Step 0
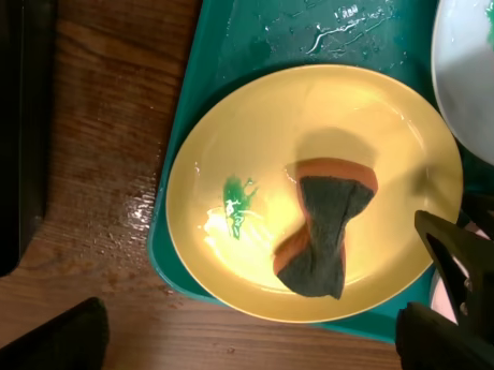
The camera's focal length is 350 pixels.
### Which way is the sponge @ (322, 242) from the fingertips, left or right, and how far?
Around 1.7 inches right.

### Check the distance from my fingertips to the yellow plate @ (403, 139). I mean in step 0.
Distance is 6.7 inches.

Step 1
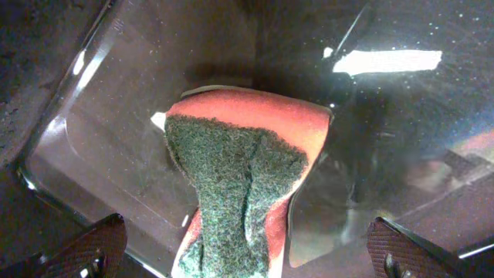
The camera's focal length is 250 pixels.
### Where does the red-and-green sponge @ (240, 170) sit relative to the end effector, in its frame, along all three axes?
Should be 0.1 inches left, 1.2 inches up and 0.2 inches back.

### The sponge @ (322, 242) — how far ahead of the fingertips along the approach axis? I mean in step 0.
The sponge @ (322, 242): 4.4 inches.

